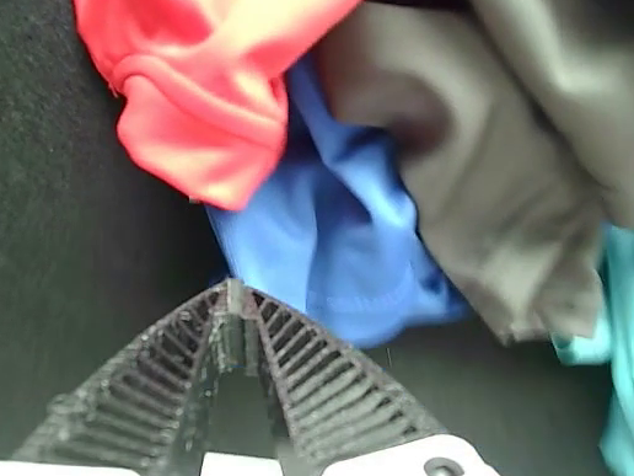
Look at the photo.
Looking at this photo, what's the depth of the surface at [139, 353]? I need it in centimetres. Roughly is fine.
Around 10 cm.
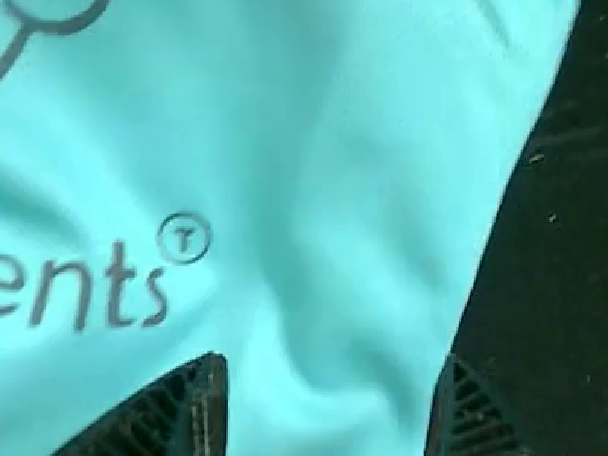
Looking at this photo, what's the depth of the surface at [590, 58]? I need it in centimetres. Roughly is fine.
Around 17 cm.
